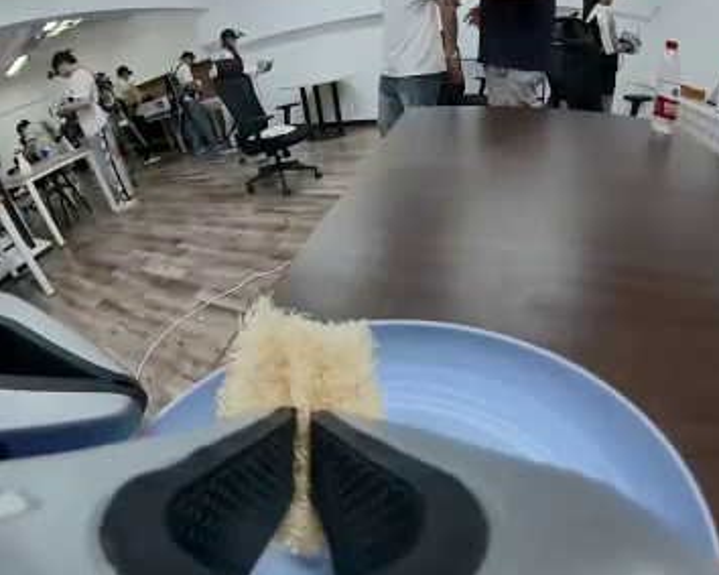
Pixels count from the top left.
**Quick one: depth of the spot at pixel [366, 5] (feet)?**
roughly 10.0 feet

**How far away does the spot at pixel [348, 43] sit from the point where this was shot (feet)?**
roughly 11.1 feet

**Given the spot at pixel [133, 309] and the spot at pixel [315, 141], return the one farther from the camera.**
the spot at pixel [315, 141]

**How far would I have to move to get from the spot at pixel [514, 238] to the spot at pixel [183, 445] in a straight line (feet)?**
roughly 1.0 feet

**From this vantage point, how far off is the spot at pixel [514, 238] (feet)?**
roughly 0.9 feet

